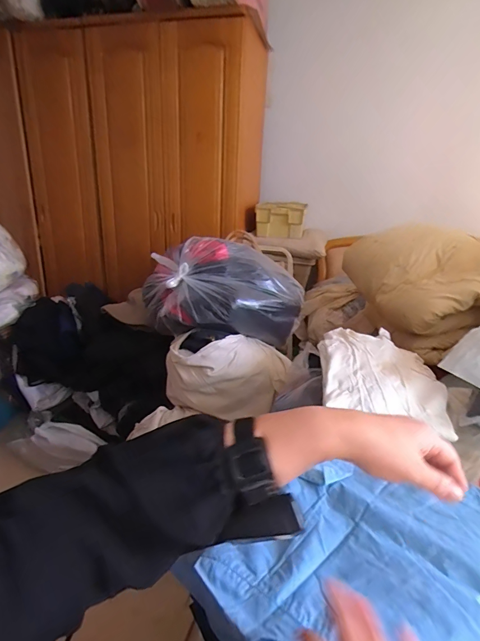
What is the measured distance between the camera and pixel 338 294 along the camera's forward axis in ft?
5.796

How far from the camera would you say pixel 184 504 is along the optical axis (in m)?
0.290

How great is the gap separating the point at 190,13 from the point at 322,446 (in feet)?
5.981

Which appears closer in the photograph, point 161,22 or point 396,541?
point 396,541

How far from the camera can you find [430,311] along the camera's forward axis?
0.983 m

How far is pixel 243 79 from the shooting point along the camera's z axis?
1610mm

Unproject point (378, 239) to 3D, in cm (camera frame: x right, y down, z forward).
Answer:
(56.1, -32.7, 143.2)

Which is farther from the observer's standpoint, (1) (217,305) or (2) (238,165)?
(2) (238,165)

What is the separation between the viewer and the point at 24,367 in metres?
1.434

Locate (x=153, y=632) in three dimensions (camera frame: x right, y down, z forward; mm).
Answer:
(-184, 664, 754)

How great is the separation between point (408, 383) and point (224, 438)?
520mm

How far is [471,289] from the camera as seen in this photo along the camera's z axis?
0.939 m

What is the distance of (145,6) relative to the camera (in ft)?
4.900

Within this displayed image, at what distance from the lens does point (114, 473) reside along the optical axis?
0.293 metres

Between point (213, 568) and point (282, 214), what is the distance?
1713 mm

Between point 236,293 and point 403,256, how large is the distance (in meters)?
0.645

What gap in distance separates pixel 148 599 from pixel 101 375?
0.829 metres

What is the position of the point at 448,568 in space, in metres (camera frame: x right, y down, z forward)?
(0.218, 0.259, 0.370)

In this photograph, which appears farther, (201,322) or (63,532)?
(201,322)

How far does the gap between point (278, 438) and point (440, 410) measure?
501 millimetres

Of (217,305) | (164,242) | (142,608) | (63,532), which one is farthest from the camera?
(164,242)

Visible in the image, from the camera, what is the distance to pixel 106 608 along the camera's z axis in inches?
29.88

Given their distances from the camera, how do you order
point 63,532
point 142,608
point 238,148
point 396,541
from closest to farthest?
point 63,532 → point 396,541 → point 142,608 → point 238,148
